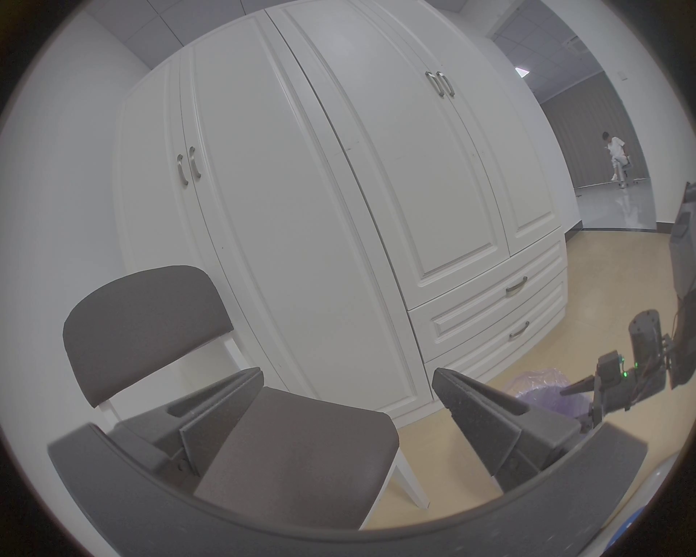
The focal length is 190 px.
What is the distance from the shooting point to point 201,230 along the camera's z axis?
0.408 meters

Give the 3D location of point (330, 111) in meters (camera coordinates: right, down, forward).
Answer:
(-0.045, -0.436, 0.387)

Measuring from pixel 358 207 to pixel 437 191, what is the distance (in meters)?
0.220

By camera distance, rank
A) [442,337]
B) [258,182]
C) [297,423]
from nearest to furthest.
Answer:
[297,423] → [258,182] → [442,337]

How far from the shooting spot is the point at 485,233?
0.468m

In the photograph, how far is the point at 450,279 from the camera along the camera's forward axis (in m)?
0.477

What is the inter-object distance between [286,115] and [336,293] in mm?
489

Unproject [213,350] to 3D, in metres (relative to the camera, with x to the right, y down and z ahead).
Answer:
(-0.392, 0.207, 0.456)

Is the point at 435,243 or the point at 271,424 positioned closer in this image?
the point at 271,424

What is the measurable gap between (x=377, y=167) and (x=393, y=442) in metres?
0.532

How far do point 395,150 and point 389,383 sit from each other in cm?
64.9

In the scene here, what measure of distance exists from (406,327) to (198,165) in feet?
2.377

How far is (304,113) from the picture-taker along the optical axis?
383mm

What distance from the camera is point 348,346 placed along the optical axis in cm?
48.3

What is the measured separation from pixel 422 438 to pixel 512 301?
0.554 meters

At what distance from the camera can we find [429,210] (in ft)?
1.465

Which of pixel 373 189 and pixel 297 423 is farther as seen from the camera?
pixel 373 189

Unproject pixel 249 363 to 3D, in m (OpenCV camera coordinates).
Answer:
(-0.281, 0.240, 0.472)

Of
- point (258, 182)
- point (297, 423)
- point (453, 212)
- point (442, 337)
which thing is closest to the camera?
point (297, 423)

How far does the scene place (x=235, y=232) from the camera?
41.8 cm

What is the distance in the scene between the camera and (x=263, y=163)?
0.397 m

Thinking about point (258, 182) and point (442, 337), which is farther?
point (442, 337)

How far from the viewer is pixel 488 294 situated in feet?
1.623
